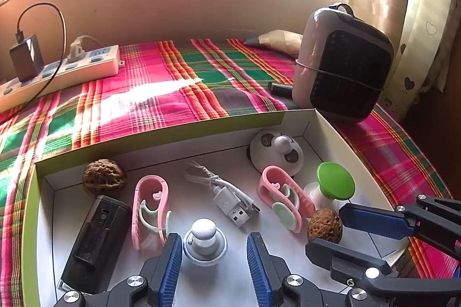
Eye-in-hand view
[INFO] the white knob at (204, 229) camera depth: 0.109 meters
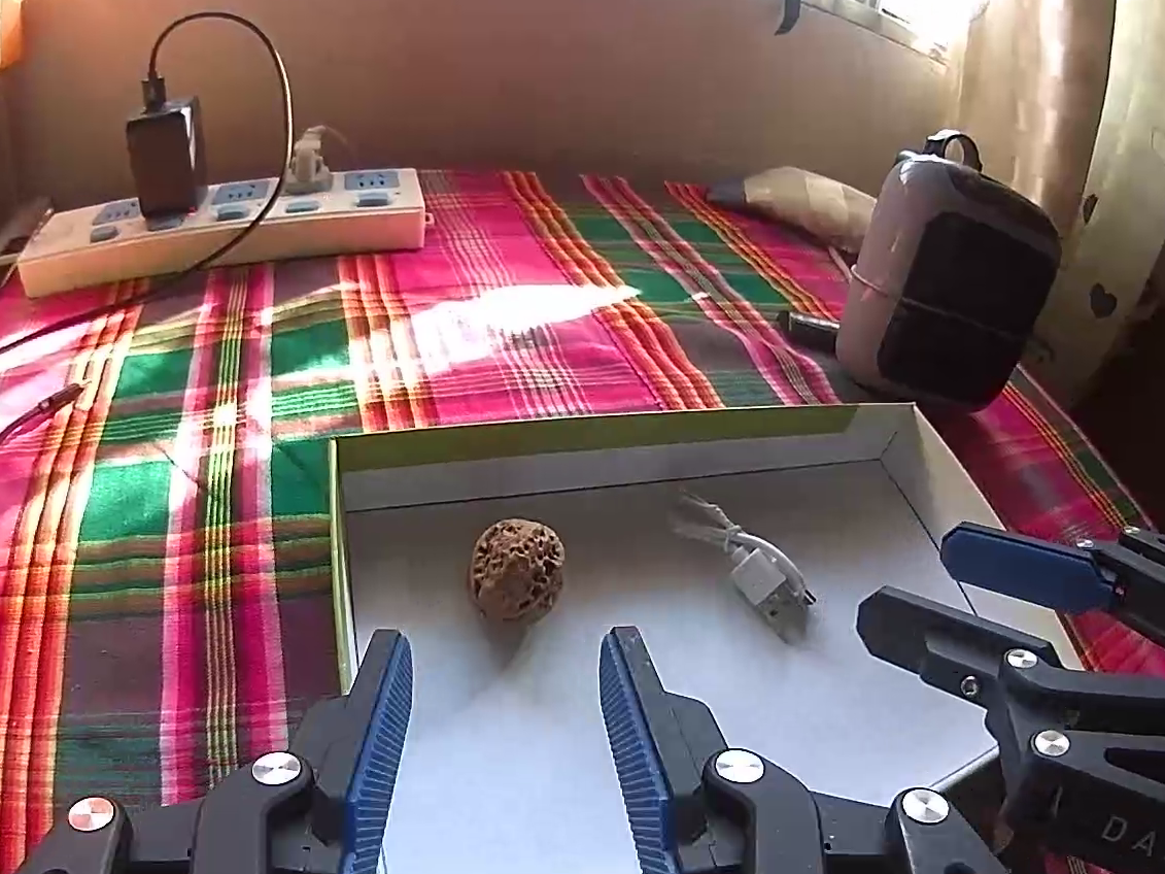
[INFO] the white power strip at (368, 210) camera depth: 0.327 meters
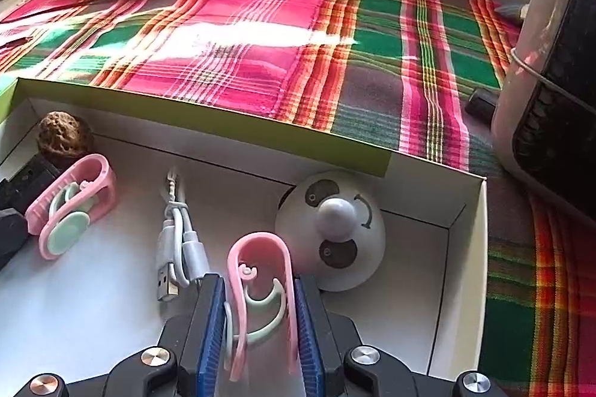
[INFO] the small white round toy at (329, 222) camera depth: 0.122 meters
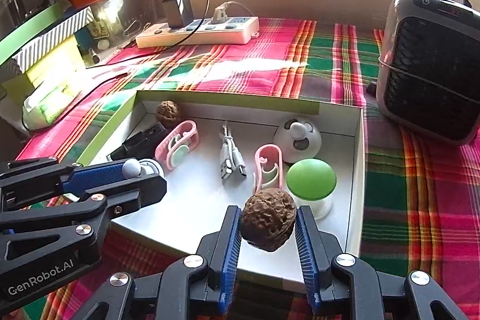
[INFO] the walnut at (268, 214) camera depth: 0.104 meters
